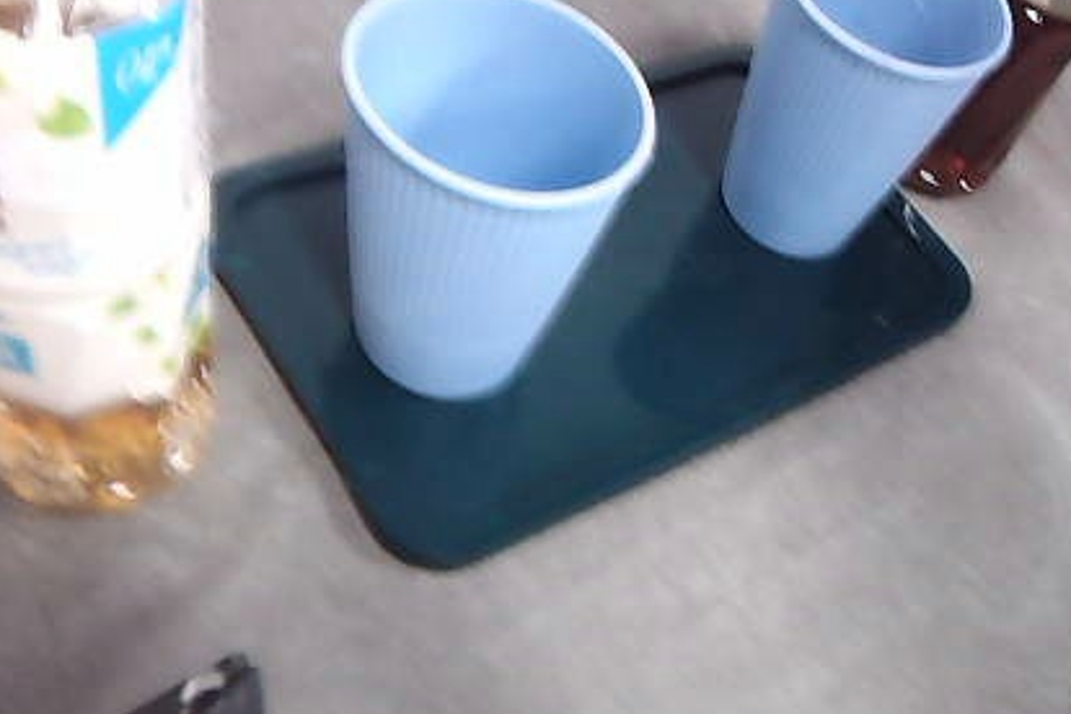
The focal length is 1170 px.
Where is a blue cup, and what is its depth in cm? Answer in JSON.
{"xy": [888, 24], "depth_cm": 44.4}
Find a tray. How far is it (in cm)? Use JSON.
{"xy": [692, 335], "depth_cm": 43.1}
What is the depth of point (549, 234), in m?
0.309
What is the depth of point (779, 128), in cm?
42.2
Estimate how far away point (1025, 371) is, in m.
0.481
